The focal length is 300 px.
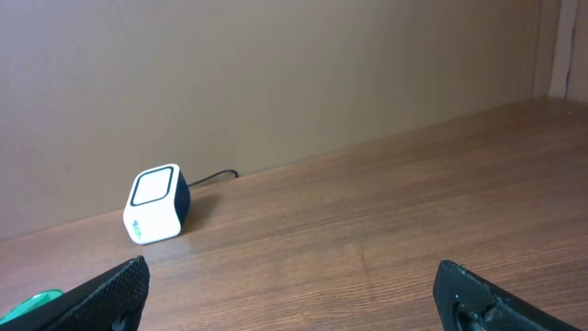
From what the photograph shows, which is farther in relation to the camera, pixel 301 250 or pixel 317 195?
pixel 317 195

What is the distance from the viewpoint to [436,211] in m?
0.380

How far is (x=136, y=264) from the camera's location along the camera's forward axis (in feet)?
0.287

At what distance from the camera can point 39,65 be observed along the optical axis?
1.739 ft

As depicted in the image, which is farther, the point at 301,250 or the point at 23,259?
the point at 23,259

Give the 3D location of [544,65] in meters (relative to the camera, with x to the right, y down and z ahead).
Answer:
(0.494, -0.192, 0.576)

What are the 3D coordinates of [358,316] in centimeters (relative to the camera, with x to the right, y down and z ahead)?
(6.4, 14.4, 27.9)

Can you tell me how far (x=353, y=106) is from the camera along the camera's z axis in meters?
0.591

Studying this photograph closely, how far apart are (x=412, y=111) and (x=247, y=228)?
15.78 inches

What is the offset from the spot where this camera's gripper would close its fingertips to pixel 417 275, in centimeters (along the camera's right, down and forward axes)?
(12.9, 7.8, 20.8)

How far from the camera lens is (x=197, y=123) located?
590mm

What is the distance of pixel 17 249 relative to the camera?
61.5 centimetres

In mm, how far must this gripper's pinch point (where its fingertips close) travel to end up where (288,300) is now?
249

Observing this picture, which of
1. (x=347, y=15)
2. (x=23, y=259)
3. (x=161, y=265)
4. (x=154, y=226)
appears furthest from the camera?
(x=23, y=259)

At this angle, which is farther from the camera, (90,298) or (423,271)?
(423,271)

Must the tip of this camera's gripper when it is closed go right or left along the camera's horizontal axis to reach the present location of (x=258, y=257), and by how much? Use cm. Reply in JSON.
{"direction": "left", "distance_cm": 4.3}

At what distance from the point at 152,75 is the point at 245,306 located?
44.0cm

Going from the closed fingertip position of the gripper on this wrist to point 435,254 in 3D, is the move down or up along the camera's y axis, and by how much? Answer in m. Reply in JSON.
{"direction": "down", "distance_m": 0.062}

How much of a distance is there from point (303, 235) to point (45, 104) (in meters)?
0.549

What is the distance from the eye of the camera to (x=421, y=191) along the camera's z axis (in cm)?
42.6

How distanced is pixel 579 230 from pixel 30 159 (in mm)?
883

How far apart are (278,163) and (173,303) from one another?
0.345m

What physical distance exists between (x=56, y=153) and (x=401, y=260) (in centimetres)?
67.2

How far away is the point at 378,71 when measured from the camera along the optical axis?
56.5cm

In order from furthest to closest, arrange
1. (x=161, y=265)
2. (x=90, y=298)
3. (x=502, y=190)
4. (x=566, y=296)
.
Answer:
(x=161, y=265) > (x=502, y=190) > (x=566, y=296) > (x=90, y=298)

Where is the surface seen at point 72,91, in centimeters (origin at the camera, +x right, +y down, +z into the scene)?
(-41.0, -13.6, 55.1)

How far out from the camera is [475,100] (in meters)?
0.598
